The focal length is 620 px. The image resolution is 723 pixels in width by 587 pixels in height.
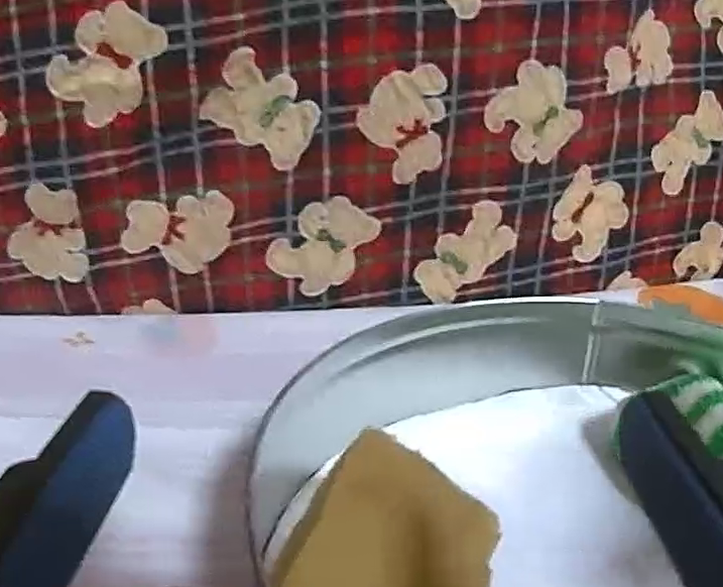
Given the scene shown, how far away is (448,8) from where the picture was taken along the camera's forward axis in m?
0.347

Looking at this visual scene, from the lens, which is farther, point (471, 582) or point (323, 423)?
point (323, 423)

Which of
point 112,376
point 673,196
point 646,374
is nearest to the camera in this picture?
point 646,374

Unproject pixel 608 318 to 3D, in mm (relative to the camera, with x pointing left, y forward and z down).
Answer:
(-131, 310, 15)

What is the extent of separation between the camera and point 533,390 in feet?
1.072

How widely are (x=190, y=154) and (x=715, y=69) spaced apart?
40.2 centimetres

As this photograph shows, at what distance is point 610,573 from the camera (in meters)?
0.214

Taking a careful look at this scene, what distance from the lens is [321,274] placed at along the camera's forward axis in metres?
0.428

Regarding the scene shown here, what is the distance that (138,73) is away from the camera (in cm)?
32.4

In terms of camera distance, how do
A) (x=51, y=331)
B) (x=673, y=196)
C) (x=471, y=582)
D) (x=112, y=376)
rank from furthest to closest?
(x=673, y=196), (x=51, y=331), (x=112, y=376), (x=471, y=582)

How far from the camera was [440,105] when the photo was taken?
1.243ft

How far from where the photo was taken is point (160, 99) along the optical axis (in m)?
0.335

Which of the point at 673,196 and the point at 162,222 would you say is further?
the point at 673,196

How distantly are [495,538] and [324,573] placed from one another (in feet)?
0.215

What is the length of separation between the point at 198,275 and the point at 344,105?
0.497 feet

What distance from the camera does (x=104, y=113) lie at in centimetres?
33.1

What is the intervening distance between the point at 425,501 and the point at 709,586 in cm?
12.3

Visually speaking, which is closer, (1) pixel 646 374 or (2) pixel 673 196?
(1) pixel 646 374

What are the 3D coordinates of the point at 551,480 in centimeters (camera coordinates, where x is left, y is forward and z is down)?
(-8.7, 26.8, 8.8)

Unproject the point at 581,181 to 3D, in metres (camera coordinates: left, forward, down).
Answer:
(-0.164, 0.434, -0.082)

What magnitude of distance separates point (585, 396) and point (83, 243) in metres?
0.322

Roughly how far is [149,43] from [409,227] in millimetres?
211

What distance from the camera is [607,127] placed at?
418 millimetres
